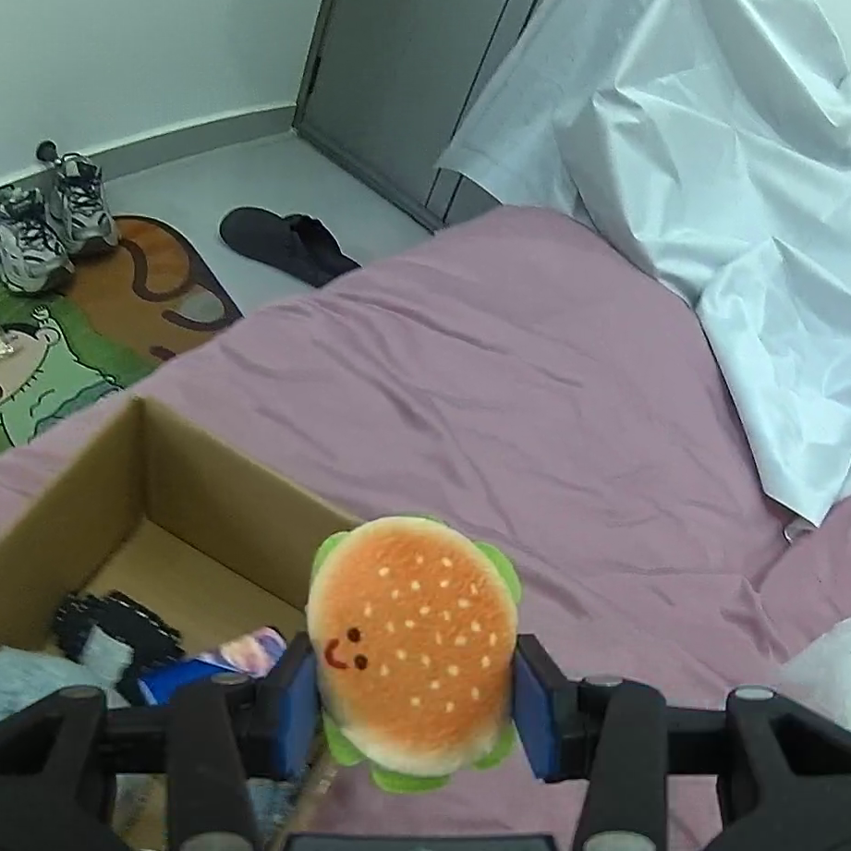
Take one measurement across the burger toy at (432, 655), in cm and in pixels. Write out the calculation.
Actual size ≈ 3.8 cm
Edges: (314, 650), (512, 659)
Size in pixels = √((512 − 314)² + (659 − 650)²) = 198 px
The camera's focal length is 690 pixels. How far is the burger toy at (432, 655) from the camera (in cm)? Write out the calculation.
Depth = focal length × actual size ÷ size in pixels = 690 × 3.8 ÷ 198 = 13.2 cm
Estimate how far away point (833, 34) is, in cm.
62.0
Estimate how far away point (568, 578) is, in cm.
39.6
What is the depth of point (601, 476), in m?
0.461
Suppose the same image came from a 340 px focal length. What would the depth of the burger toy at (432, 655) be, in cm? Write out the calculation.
Depth = focal length × actual size ÷ size in pixels = 340 × 3.8 ÷ 198 = 6.5 cm
